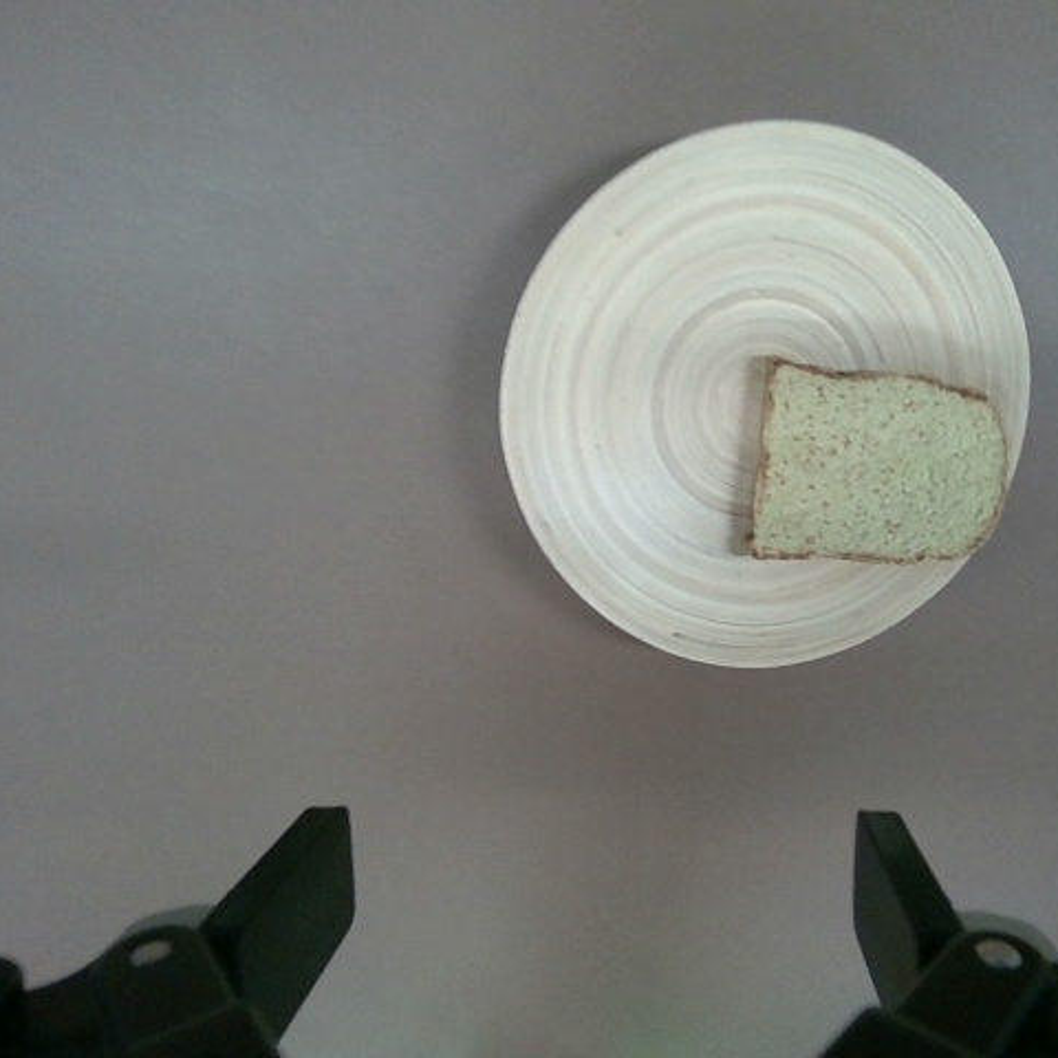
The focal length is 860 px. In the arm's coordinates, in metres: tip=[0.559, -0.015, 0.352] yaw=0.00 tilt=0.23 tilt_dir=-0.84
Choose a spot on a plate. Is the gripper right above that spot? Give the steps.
Plate: at (799, 241)
Going straight down, the gripper lands at: (548, 502)
Offset right in the image ≈ 0.144 m
Offset up in the image ≈ 0.140 m
Image right, in the arm's axes = (cos(yaw), sin(yaw)) = (cos(0.00), sin(0.00)) = (1.000, 0.000)
Image up, in the arm's axes = (-sin(yaw), cos(yaw)) = (0.000, 1.000)
Move = offset right × image right + offset up × image up = 0.144 × (1.000, 0.000) + 0.140 × (0.000, 1.000) = (0.144, 0.140) m
New position = tip + move = (0.559, -0.015) + (0.144, 0.140) = (0.703, 0.125) m
Distance to move = √(0.144² + 0.140²) = 0.201 m
Lined up (within 0.02 m)? 0.201 ≥ 0.02, so no
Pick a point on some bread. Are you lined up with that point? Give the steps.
Bread: at (882, 468)
Going straight down, the gripper lands at: (548, 502)
Offset right in the image ≈ 0.194 m
Offset up in the image ≈ 0.013 m
Image right, in the arm's axes = (cos(yaw), sin(yaw)) = (cos(0.00), sin(0.00)) = (1.000, 0.000)
Image up, in the arm's axes = (-sin(yaw), cos(yaw)) = (0.000, 1.000)
Move = offset right × image right + offset up × image up = 0.194 × (1.000, 0.000) + 0.013 × (0.000, 1.000) = (0.194, 0.013) m
New position = tip + move = (0.559, -0.015) + (0.194, 0.013) = (0.753, -0.002) m
Distance to move = √(0.194² + 0.013²) = 0.194 m
Lined up (within 0.02 m)? 0.194 ≥ 0.02, so no
